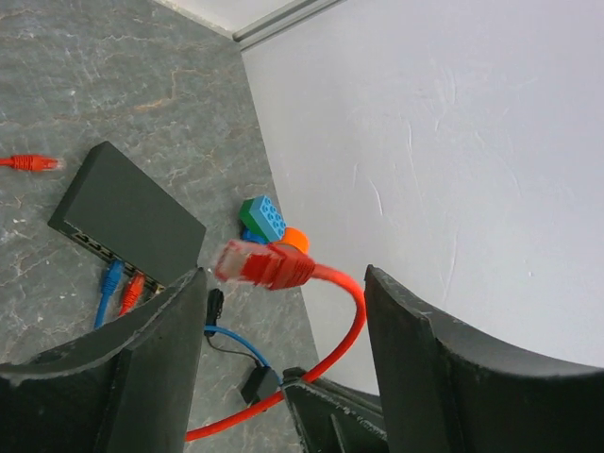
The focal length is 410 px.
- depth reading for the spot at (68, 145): 39.1 centimetres
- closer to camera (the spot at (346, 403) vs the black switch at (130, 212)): the spot at (346, 403)
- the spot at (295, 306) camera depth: 71.4 centimetres
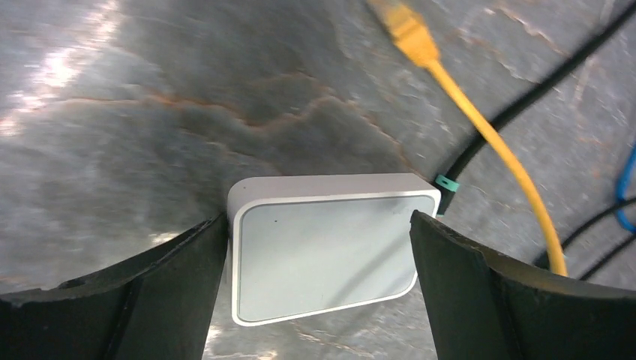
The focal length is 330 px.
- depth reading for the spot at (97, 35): 10.7 centimetres
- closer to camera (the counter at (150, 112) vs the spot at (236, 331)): the counter at (150, 112)
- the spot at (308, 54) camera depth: 13.4 centimetres
